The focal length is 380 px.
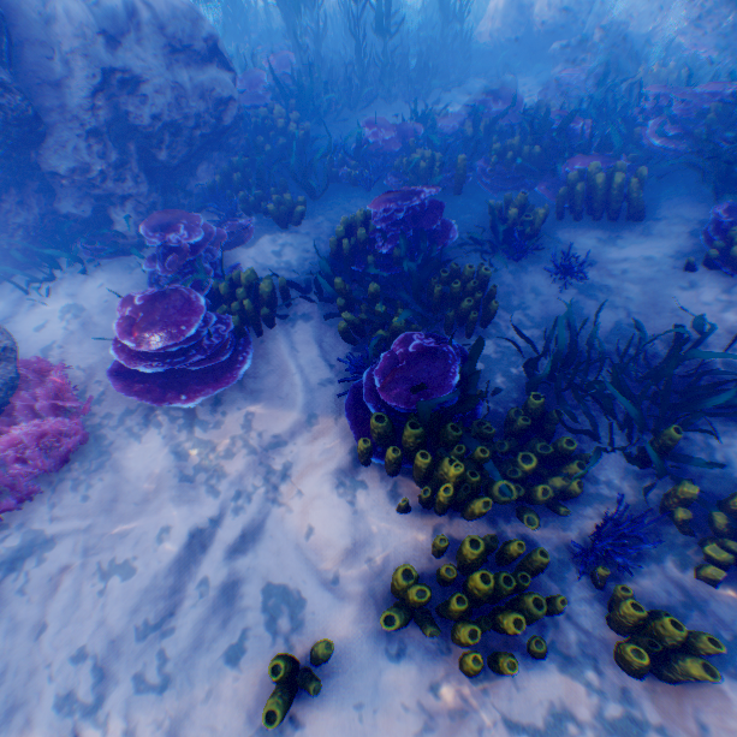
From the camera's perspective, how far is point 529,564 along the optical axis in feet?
10.2

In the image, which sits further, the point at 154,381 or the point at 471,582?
the point at 154,381

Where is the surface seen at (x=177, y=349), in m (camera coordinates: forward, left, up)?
(4.24, 2.12, 0.21)

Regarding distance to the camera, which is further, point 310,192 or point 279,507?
point 310,192

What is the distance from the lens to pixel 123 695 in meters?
2.87

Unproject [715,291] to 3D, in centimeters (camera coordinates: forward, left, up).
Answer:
(473, -420, 93)

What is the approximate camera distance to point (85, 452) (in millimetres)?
4229

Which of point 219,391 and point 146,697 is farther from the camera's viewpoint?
point 219,391

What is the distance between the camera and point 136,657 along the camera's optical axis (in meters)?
3.03

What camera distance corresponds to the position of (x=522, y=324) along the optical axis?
5177 mm

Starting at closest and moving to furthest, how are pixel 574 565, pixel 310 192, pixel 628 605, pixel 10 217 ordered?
pixel 628 605 → pixel 574 565 → pixel 10 217 → pixel 310 192

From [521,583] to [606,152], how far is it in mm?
7006

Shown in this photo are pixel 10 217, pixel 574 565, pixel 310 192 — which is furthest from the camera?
pixel 310 192

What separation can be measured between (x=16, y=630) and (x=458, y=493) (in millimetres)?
3951

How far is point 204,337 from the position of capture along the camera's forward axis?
181 inches

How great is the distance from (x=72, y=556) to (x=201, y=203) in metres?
6.16

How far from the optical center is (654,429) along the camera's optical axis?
3.50 meters

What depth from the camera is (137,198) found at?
6370 millimetres

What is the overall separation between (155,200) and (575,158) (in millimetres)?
7136

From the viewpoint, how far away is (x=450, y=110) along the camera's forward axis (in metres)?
10.9

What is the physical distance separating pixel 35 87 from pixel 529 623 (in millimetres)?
8387

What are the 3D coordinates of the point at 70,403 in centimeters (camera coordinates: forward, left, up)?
(435, 342, -40)

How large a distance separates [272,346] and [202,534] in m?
2.42
